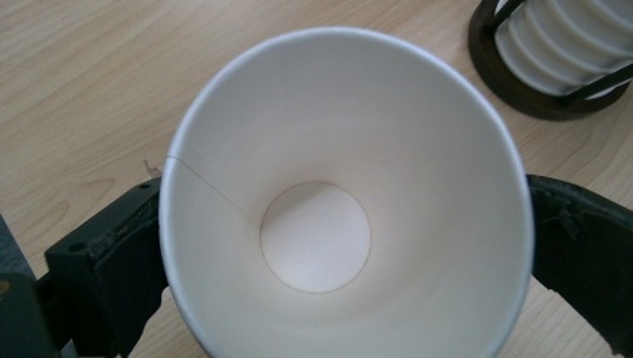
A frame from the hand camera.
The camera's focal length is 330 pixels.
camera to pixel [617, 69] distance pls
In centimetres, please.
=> 16.5cm
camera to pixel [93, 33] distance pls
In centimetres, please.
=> 20.0cm
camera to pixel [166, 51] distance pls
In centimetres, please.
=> 20.1cm
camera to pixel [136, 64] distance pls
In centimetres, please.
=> 19.7cm
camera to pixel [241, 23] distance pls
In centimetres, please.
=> 21.0cm
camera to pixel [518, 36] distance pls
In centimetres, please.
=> 18.6cm
